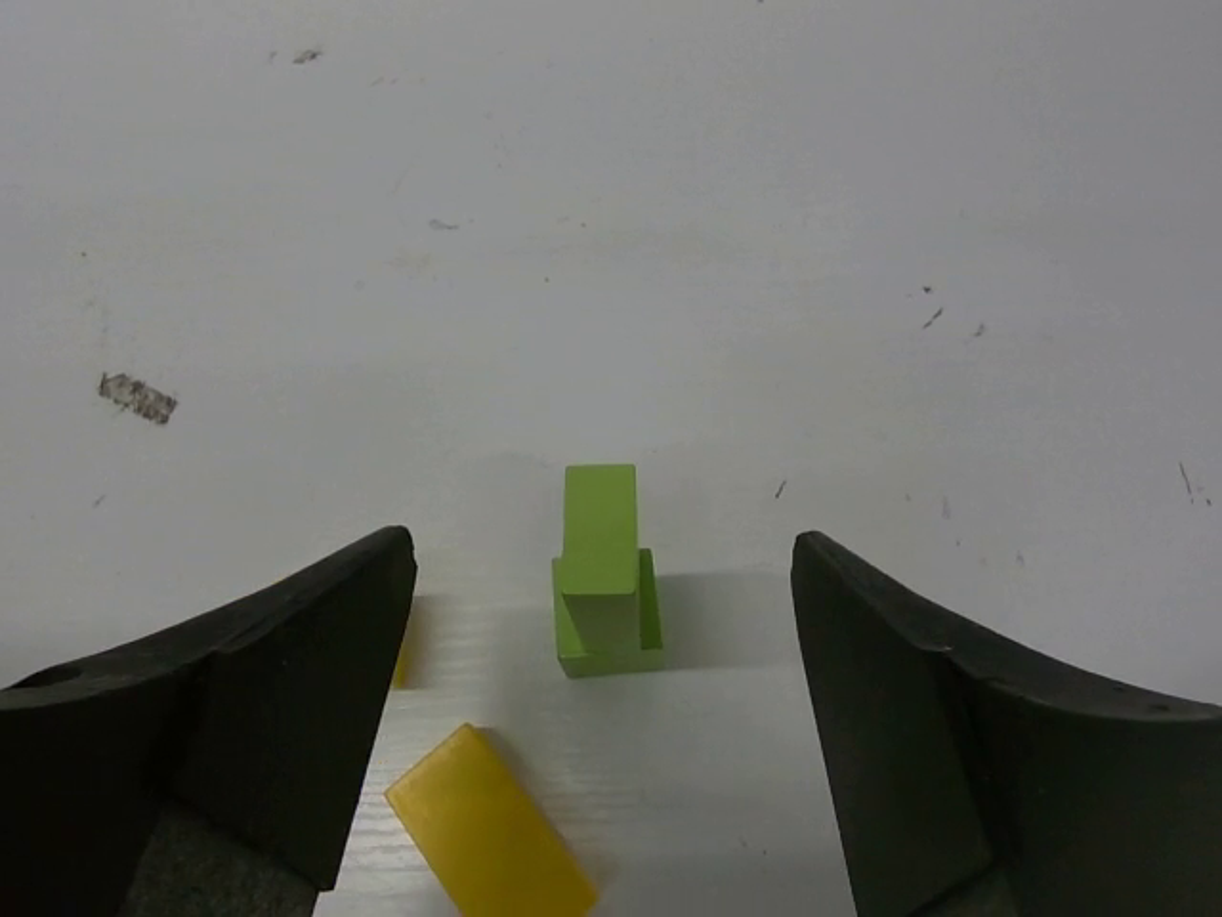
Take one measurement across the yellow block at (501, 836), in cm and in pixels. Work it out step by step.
Real size ≈ 2.7 cm
Edge pixels: (440, 881), (540, 809)
Size in the image = sqrt((540 - 440)^2 + (881 - 809)^2) = 123 px
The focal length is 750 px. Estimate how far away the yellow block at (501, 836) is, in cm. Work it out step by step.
Distance from the camera = focal length * real size / size in the image = 750 * 2.7 / 123 = 16.5 cm
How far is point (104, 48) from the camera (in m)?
0.322
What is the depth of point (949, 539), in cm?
20.7
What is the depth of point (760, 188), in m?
0.269
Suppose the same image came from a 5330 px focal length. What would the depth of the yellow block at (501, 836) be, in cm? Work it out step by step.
Distance from the camera = focal length * real size / size in the image = 5330 * 2.7 / 123 = 117.0 cm
